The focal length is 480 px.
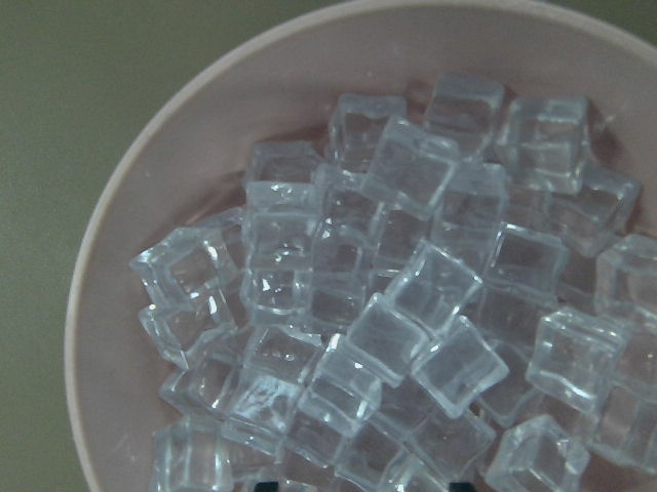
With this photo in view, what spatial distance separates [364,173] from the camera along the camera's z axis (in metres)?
0.157

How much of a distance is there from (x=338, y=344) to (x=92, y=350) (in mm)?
77

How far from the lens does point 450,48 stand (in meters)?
0.135

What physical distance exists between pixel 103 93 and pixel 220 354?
0.511 feet

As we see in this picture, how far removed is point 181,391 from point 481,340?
0.105 m

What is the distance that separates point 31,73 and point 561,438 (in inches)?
11.52

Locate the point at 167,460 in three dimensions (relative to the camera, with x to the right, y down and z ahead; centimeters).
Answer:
(-5.5, 7.2, 16.2)

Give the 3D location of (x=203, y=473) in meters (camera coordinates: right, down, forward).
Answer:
(-0.043, 0.077, 0.163)

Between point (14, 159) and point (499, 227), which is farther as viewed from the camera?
point (14, 159)

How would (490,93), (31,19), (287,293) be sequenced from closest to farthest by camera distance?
(490,93), (287,293), (31,19)

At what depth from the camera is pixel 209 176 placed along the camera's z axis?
16.4cm

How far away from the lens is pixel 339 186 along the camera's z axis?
15.5cm

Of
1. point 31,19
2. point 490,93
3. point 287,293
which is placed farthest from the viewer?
point 31,19

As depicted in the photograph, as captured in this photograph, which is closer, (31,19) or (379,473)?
(379,473)

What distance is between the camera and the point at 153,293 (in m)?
0.158

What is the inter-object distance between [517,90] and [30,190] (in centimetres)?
24.0

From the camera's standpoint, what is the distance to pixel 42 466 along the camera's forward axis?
0.852 ft

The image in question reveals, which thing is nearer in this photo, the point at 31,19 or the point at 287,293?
the point at 287,293

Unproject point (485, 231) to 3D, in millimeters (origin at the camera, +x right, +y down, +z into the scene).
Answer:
(50, -6, 153)

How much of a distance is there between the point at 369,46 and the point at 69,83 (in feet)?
0.596

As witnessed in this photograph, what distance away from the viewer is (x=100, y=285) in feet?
0.474

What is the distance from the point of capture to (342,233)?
0.159m

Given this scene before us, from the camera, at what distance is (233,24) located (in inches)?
8.87
